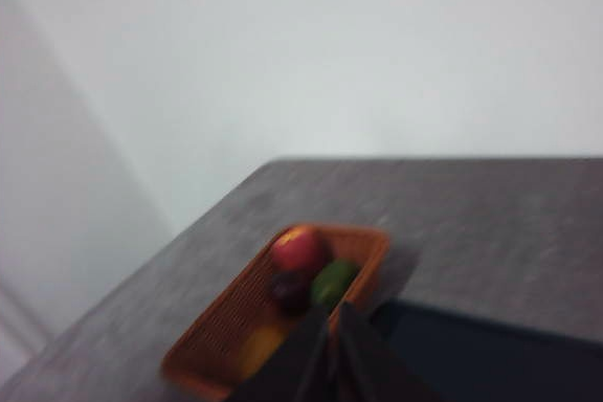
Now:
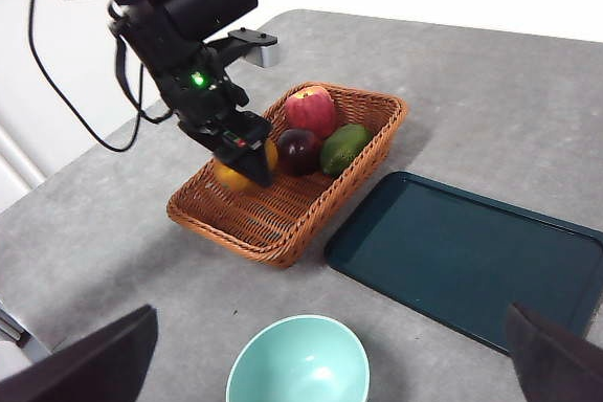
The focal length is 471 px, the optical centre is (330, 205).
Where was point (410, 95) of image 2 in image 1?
[392, 224]
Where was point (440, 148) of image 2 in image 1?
[427, 272]
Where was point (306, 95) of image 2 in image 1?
[291, 238]
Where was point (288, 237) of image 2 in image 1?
hidden
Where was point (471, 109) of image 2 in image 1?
[452, 231]
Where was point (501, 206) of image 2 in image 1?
[496, 326]
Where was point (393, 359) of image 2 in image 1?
out of view
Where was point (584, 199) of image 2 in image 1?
[576, 310]
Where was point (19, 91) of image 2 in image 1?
[21, 259]
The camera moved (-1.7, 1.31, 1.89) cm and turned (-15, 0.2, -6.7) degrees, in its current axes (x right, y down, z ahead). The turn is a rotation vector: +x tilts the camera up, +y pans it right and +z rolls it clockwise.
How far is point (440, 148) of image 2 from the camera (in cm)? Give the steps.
In image 1: (427, 272)
Lens distortion: small
Without the rotation = (427, 272) rotated by (15, -0.2, 6.7) degrees = (424, 159)
Shift in x = 424 - 440 = -16 px
Pixels from centre = 424 - 330 = 94 px
Depth = (focal length * move right - pixels from centre * move ahead) / shift = (471 * (-1.7) - 94 * 1.89) / (-16) = (-800.7 - 177.66) / (-16) = -978.36 / (-16) = 61.1 cm
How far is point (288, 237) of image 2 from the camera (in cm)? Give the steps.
In image 1: hidden, so can't triangulate
Depth ≈ 48.7 cm
